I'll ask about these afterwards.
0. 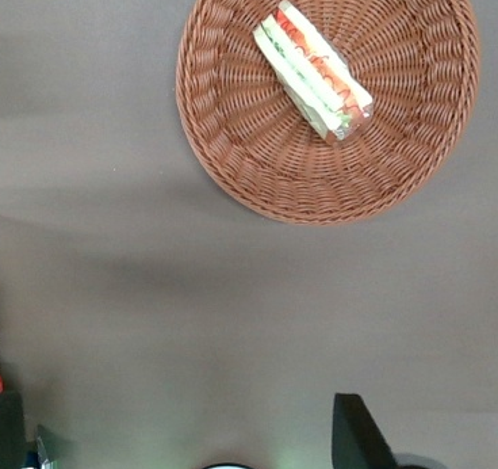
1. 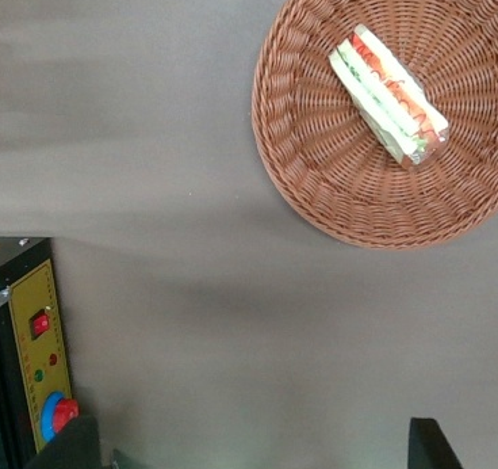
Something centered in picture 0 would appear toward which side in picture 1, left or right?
right
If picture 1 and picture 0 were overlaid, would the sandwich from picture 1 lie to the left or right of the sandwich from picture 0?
right
